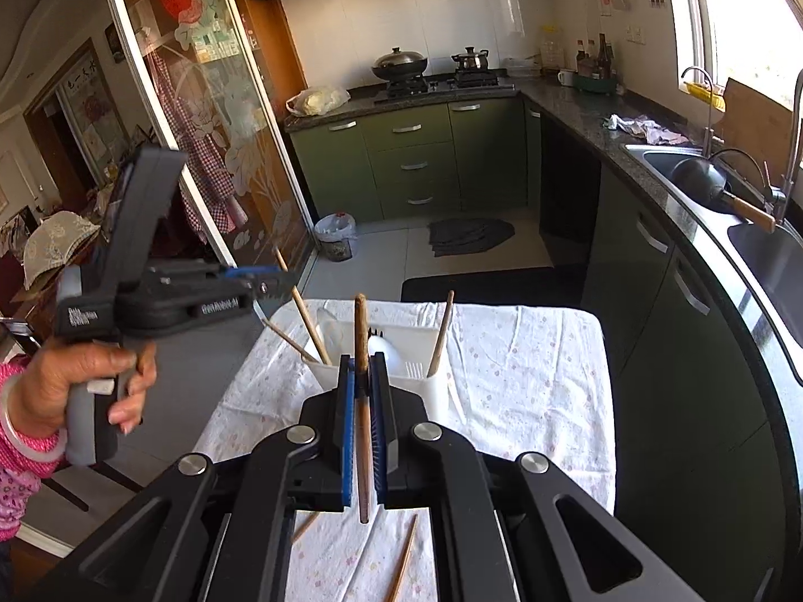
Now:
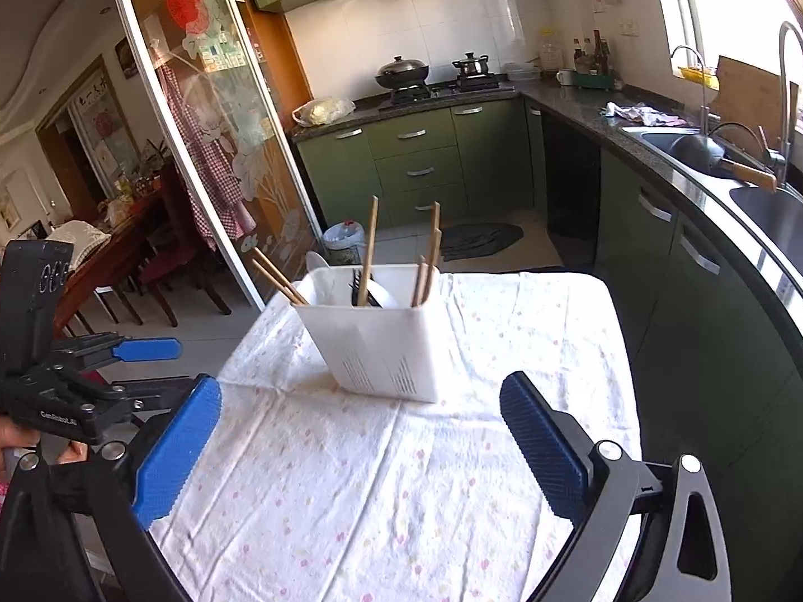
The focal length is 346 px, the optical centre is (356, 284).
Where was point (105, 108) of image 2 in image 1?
[94, 91]
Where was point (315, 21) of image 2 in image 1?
[312, 7]
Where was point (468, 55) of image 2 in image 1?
[468, 49]
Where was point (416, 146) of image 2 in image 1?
[411, 140]
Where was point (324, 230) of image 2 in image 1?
[316, 221]
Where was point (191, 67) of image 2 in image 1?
[182, 58]
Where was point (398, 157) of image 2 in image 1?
[393, 151]
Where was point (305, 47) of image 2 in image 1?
[300, 33]
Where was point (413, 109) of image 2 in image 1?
[410, 103]
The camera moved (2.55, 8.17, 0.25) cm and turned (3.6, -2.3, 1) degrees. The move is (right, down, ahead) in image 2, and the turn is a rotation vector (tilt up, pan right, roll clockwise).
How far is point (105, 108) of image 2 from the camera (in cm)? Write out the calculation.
Same point in image 1: (94, 91)
Lens distortion: too large to triangulate
Depth by eye ≈ 237.6 cm
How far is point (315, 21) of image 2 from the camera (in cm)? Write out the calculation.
Same point in image 1: (312, 7)
Lens distortion: too large to triangulate
Depth by eye ≈ 177.8 cm
